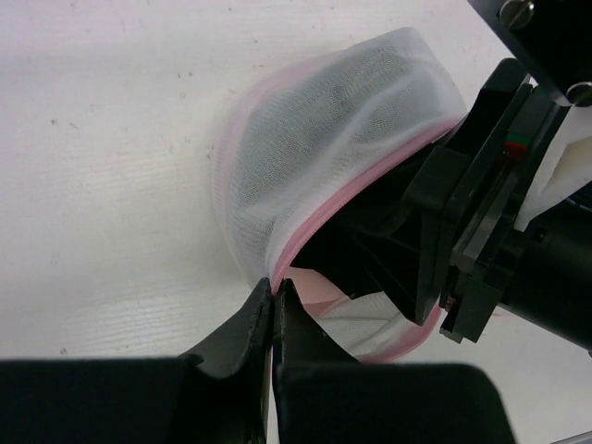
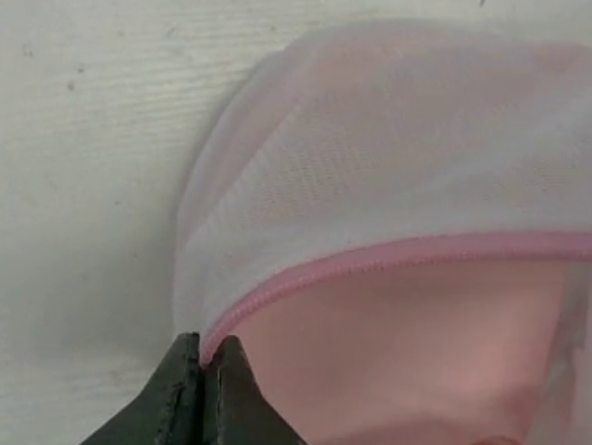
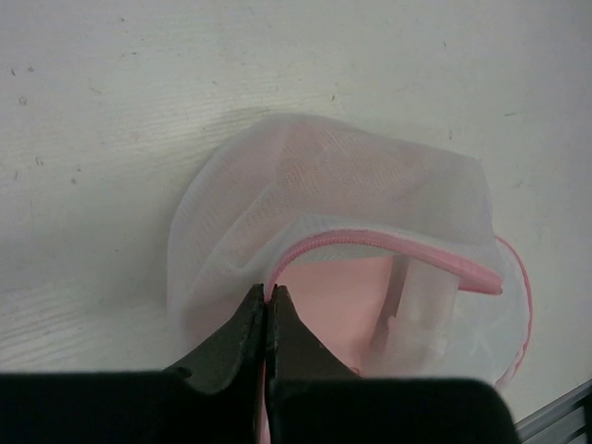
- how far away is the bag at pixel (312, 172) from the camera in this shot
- 24.5 cm
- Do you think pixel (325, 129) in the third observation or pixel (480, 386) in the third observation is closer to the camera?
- pixel (480, 386) in the third observation
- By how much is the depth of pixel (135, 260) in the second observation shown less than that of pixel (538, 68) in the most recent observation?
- 7.1 cm
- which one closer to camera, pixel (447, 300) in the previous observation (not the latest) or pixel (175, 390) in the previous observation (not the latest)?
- pixel (175, 390) in the previous observation (not the latest)
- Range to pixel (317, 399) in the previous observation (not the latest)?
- 24.1 cm
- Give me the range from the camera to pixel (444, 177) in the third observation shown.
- 28.2 cm
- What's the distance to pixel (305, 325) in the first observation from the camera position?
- 9.5 cm
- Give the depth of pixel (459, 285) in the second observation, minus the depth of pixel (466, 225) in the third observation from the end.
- 14.6 cm
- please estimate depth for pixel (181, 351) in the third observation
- 23.5 cm
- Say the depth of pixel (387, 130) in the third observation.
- 27.2 cm
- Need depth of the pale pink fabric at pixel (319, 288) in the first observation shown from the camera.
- 22.9 cm
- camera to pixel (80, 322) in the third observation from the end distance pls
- 24.3 cm
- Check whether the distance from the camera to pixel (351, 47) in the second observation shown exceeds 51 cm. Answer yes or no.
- no
